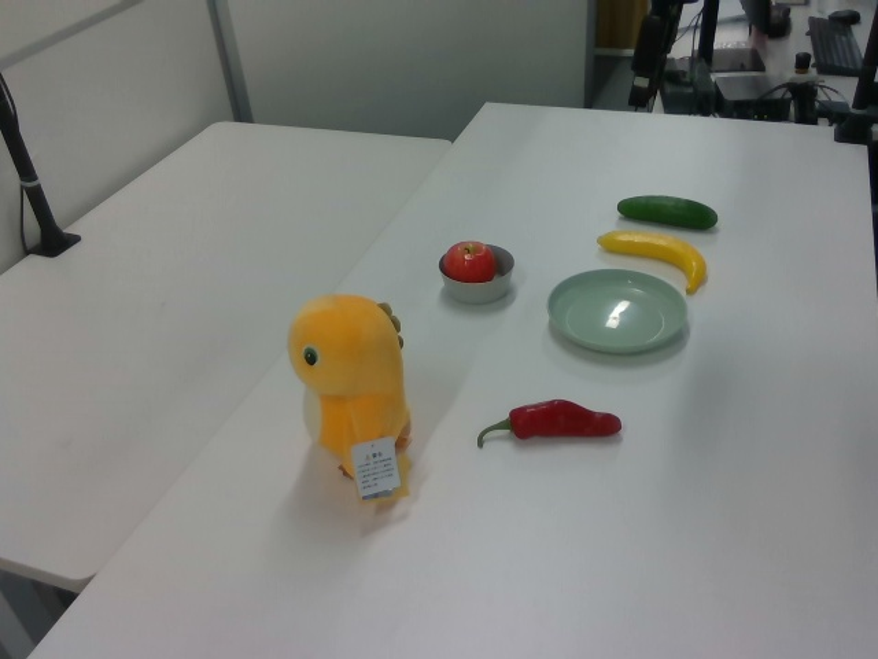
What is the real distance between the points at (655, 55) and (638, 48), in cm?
2.0
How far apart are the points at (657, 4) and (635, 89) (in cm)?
9.3
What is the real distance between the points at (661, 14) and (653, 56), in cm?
5.1
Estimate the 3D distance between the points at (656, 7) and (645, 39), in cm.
3.9
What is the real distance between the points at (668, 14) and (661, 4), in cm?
1.4
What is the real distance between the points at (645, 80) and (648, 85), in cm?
1.1
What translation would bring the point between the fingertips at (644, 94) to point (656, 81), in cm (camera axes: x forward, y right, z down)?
2.9, 2.3, -2.4
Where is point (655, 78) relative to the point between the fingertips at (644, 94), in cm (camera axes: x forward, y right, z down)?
2.8, 2.1, -2.7
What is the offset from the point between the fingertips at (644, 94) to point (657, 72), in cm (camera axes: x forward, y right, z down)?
2.3, 2.3, -3.4
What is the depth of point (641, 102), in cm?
96.7
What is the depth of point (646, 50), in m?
0.92
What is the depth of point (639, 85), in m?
0.96
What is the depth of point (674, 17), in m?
0.97
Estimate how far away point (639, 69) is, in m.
0.93
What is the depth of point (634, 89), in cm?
96.3
